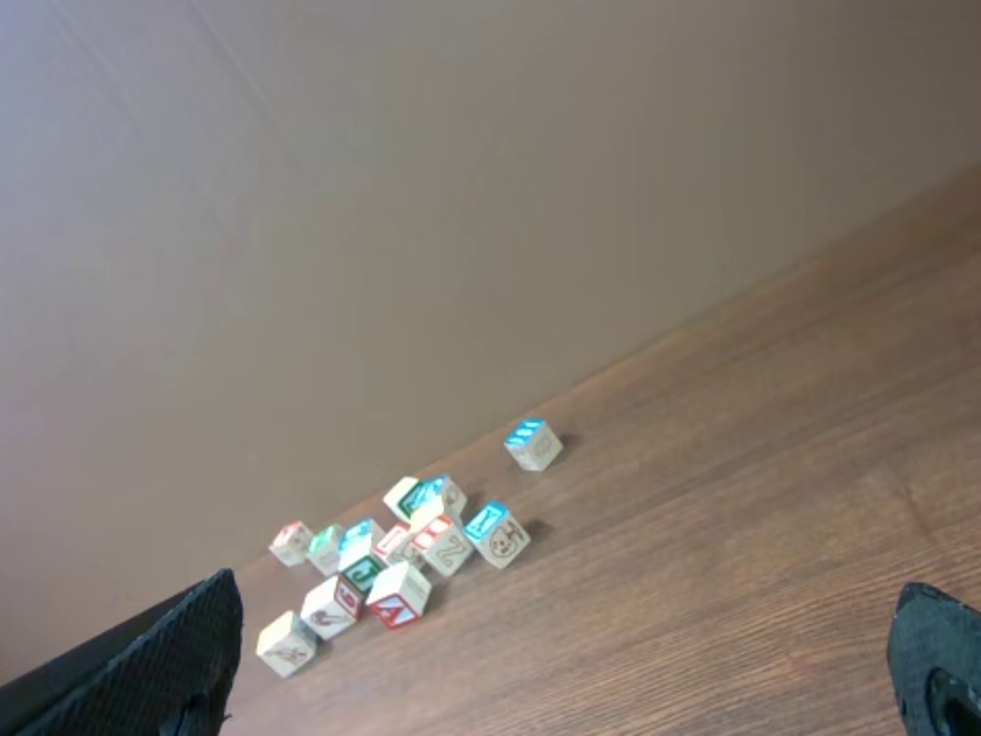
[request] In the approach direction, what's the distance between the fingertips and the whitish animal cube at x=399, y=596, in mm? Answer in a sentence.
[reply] The forward distance from the fingertips along the approach axis to the whitish animal cube at x=399, y=596 is 285 mm.
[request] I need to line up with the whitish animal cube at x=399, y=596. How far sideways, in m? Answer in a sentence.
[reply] The lateral move that lines the hand up with the whitish animal cube at x=399, y=596 is 0.117 m left.
